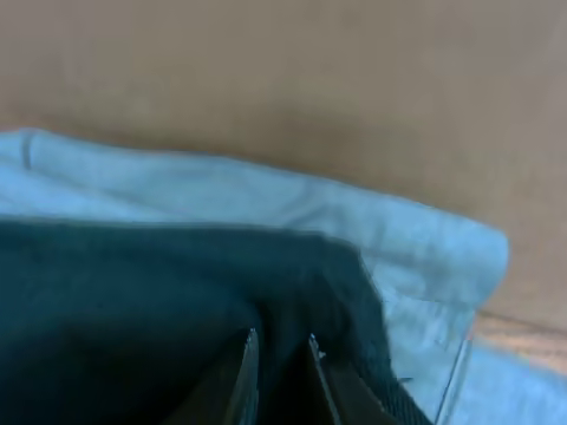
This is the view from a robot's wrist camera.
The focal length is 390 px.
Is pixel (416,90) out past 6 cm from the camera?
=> Yes.
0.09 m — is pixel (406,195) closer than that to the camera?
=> No.
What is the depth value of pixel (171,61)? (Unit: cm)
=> 12.2
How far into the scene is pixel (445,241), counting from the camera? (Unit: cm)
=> 12.4
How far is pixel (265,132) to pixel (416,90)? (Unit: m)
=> 0.052
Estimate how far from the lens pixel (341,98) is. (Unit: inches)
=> 4.6
